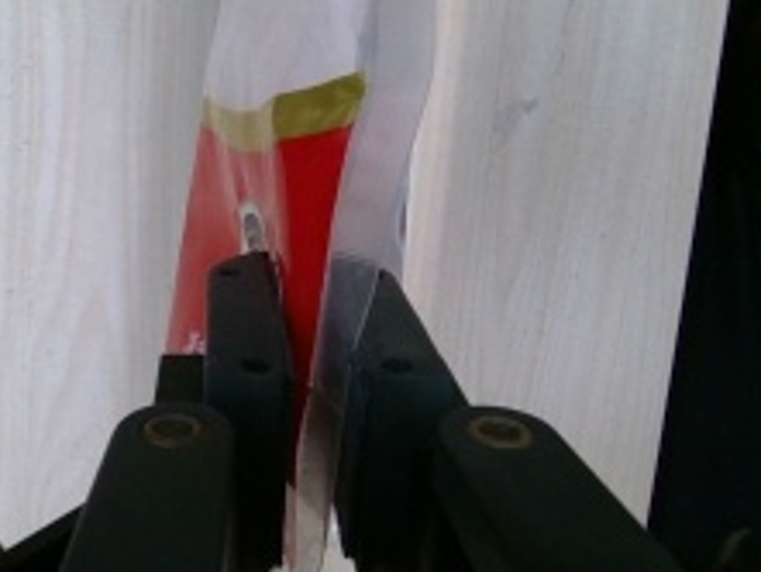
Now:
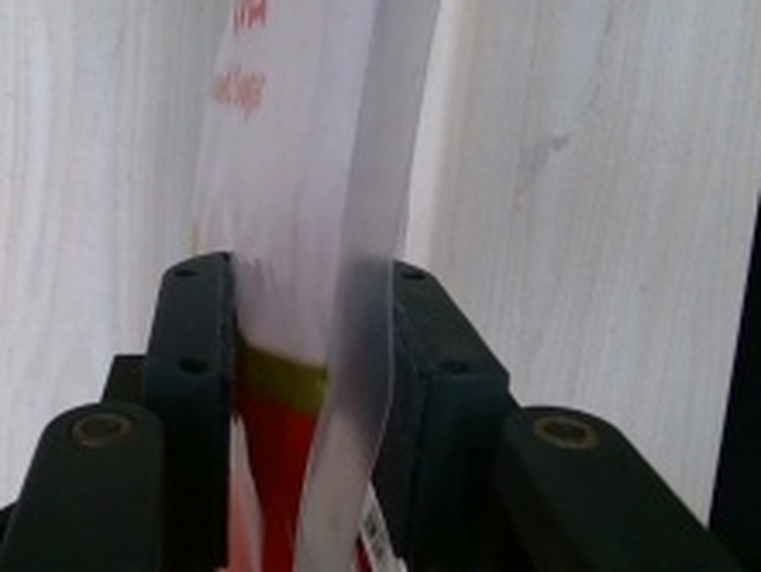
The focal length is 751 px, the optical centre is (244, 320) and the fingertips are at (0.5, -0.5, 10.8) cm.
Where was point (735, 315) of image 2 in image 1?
[684, 258]
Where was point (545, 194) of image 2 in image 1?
[516, 153]
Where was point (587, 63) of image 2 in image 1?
[553, 32]
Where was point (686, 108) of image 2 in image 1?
[641, 73]
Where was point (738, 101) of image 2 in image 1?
[687, 67]
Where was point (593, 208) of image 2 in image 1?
[559, 165]
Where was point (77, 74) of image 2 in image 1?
[87, 46]
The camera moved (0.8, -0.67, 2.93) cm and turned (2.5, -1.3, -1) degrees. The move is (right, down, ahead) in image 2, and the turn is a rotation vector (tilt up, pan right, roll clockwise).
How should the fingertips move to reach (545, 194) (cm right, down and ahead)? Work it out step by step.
Match in image 1: (516, 153)
Lens distortion: small
Corrected for the turn = (516, 153) rotated by (-2.5, 1.3, 1) degrees = (536, 191)
Disparity in x = 536 − 545 = -9 px, too small to triangulate
Depth by eye ≈ 26.4 cm
Right of the camera = (x − centre x) × depth ÷ focal length = (545 − 244) × 26.4 ÷ 751 = 10.6 cm
Down from the camera = (y − centre y) × depth ÷ focal length = (194 − 320) × 26.4 ÷ 751 = -4.4 cm
From the fingertips = (right, down, depth) − fingertips = (10.6, -4.4, 26.4) − (0.5, -0.5, 10.8) = (10.1, -3.9, 15.6) cm
Would closing now pinch that exact spot? no
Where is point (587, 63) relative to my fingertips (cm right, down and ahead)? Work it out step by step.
Match in image 1: (553, 32)
Lens distortion: small
Corrected for the turn = (553, 32) rotated by (-2.5, 1.3, 1) degrees = (573, 72)
Disparity in x = 573 − 587 = -14 px
Pixels from centre = 573 − 244 = 329 px
Depth = (focal length × move right − pixels from centre × move ahead) ÷ disparity = (751 × 0.8 − 329 × 2.93) ÷ (-14) = (600.8 − 963.97) ÷ (-14) = -363.17 ÷ (-14) = 25.9 cm
Right of the camera ≈ 11.9 cm
Down from the camera ≈ -9.0 cm
From the fingertips = (right, down, depth) − fingertips = (11.9, -9.0, 25.9) − (0.5, -0.5, 10.8) = (11.4, -8.5, 15.1) cm
Would closing now pinch that exact spot? no
